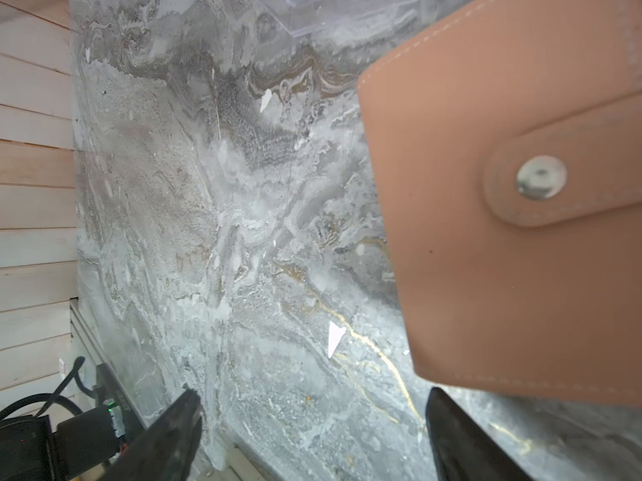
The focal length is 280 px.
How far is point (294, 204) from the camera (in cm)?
15.8
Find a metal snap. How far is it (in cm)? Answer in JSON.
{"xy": [542, 173], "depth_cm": 7.1}
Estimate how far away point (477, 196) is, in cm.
8.2
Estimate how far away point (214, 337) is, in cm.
22.1
